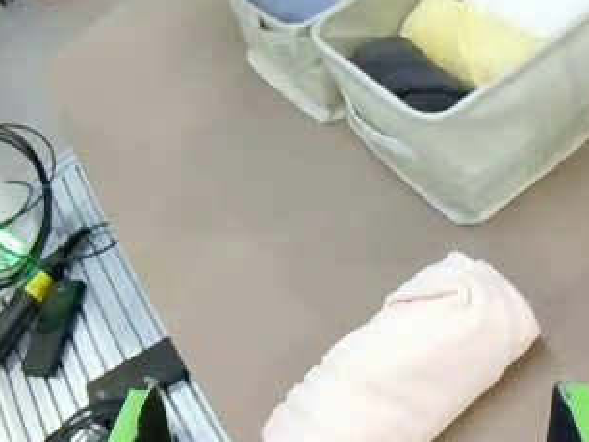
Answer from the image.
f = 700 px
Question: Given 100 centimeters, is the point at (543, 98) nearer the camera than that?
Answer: Yes

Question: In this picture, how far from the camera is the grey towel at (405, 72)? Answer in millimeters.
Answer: It's roughly 652 millimeters from the lens.

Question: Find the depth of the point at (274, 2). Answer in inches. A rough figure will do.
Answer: Roughly 31 inches from the viewpoint.

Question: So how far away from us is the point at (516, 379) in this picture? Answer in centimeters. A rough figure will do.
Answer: The depth is 52 centimeters.

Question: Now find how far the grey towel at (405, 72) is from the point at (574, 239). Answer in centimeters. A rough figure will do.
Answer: Estimated: 23 centimeters.

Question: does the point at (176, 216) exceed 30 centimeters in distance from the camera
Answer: Yes

